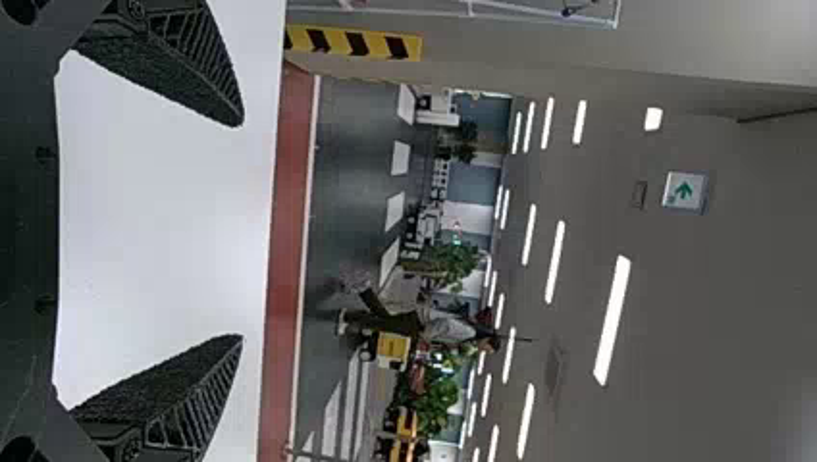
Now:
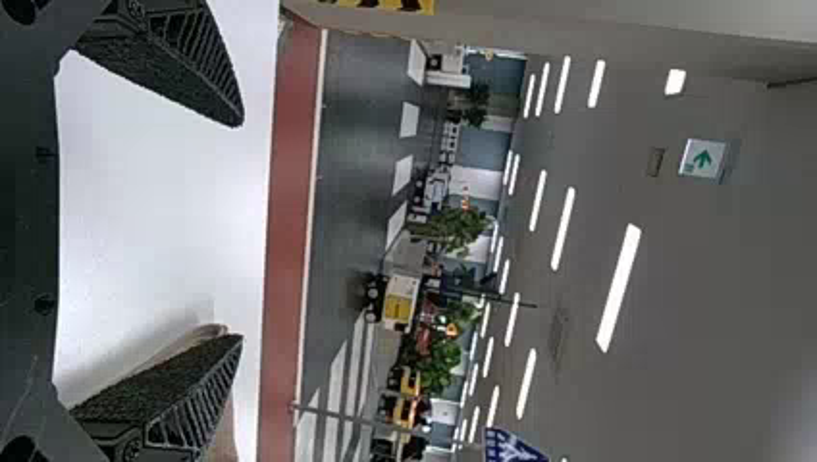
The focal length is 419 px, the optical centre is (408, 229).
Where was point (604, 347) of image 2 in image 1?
[601, 380]
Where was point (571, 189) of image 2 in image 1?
[561, 222]
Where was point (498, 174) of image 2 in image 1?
[489, 208]
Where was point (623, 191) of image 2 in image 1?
[611, 223]
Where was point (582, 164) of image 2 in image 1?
[571, 198]
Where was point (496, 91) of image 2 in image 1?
[484, 128]
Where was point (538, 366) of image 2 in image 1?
[536, 402]
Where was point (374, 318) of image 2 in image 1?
[369, 357]
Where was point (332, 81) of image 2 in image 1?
[325, 123]
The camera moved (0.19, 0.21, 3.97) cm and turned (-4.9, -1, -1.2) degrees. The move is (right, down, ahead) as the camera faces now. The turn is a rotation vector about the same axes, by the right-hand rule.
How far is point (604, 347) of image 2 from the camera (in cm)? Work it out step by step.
Same point in image 1: (601, 380)
Lens distortion: small
With the camera's turn undone = (601, 380) rotated by (4.9, 1, 1.2) degrees = (602, 346)
Parallax in x = 602 - 604 = -2 px, too small to triangulate
Depth by eye ≈ 405.7 cm
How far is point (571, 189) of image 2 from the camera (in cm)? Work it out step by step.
Same point in image 1: (561, 222)
Lens distortion: small
With the camera's turn undone = (561, 222) rotated by (4.9, 1, 1.2) degrees = (571, 189)
Parallax in x = 571 - 571 = 0 px, too small to triangulate
Depth by eye ≈ 617.9 cm
